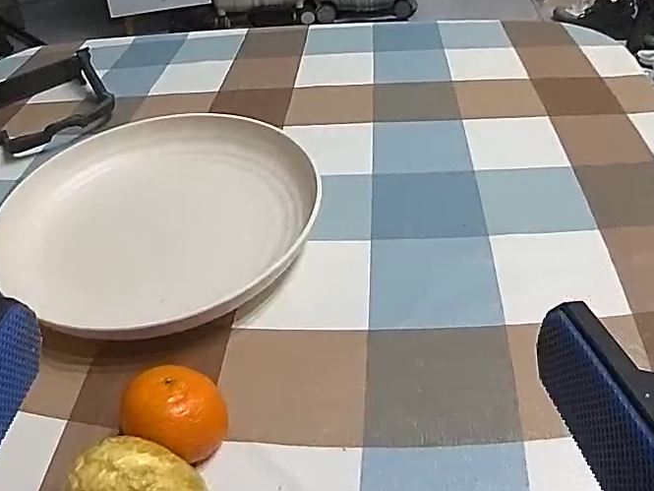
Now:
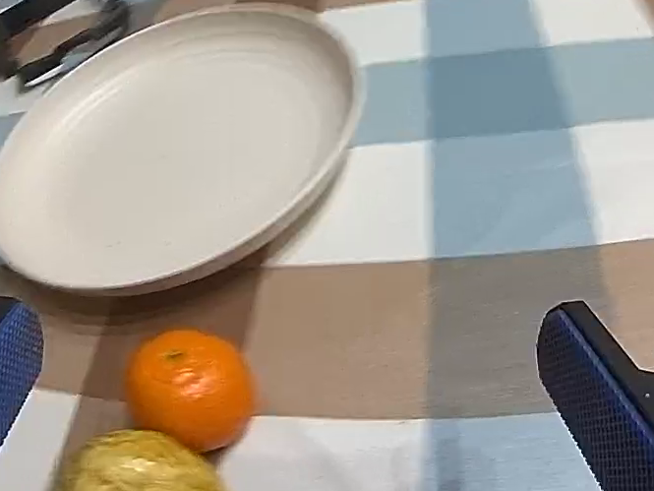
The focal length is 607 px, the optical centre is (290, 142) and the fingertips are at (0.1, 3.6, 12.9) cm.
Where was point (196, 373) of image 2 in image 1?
[184, 395]
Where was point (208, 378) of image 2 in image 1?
[194, 400]
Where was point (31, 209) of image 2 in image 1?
[27, 260]
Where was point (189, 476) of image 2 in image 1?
[181, 470]
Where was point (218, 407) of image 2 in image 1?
[202, 424]
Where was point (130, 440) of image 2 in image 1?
[131, 441]
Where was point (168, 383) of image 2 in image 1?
[162, 401]
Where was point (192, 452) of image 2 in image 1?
[179, 457]
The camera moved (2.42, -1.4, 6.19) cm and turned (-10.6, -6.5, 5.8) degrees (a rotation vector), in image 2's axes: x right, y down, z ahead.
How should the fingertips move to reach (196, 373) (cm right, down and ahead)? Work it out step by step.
In image 1: (184, 395)
Lens distortion: too large to triangulate
Estimated depth ~ 18.9 cm
Right of the camera ~ -3.1 cm
Down from the camera ~ 7.7 cm
Offset = (right, down, depth) - fingertips = (-3.1, 7.7, 18.9) - (0.1, 3.6, 12.9) = (-3.2, 4.1, 6.0) cm
Between the fingers? no
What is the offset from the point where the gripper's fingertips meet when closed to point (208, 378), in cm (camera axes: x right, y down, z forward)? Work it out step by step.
In image 1: (194, 400)
Lens distortion: too large to triangulate
Estimated depth ~ 18.9 cm
Right of the camera ~ -2.7 cm
Down from the camera ~ 7.8 cm
Offset = (right, down, depth) - fingertips = (-2.7, 7.8, 18.9) - (0.1, 3.6, 12.9) = (-2.8, 4.2, 6.0) cm
Between the fingers? no
